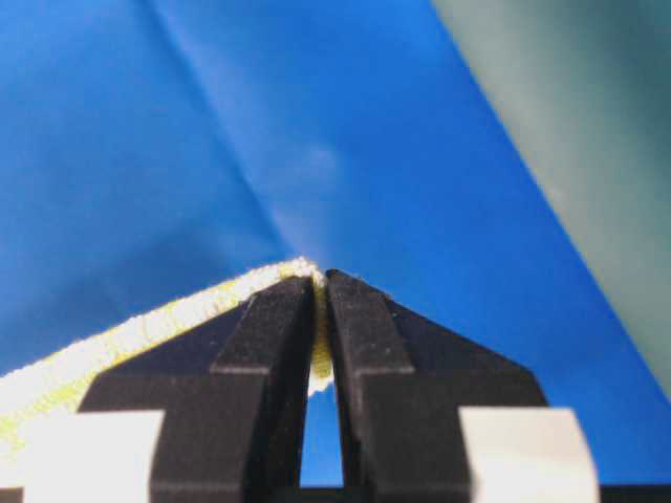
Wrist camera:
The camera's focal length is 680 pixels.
Prompt: Could you tell me how far apart the spot at pixel (253,175) and the spot at pixel (208,234) really are? Reply in plain English.
Response: I get 0.035 m.

Prompt: 0.7 m — is the spot at pixel (208,234) closer than that to the camera? True or false?
Response: True

Prompt: Give me the depth of the spot at pixel (85,215). Reply in plain English.
Response: Its depth is about 0.317 m.

Prompt: Camera-to-spot at pixel (208,105) range? Reply in plain English.
Response: Its depth is about 0.333 m.

Prompt: What's the depth of the spot at pixel (624,329) in this frame? Reply in plain English.
Response: Looks like 0.301 m.

Prompt: Tell me the distance from the viewpoint to the spot at pixel (253,175). Reply in plain English.
Response: 0.321 m, roughly.

Prompt: the depth at the spot at pixel (118,197)? Reply in plain English.
Response: The spot at pixel (118,197) sits about 0.320 m away.

Prompt: What distance is there between the spot at pixel (85,215) and the spot at pixel (208,105)? Reply in plain English.
Response: Close to 0.079 m.

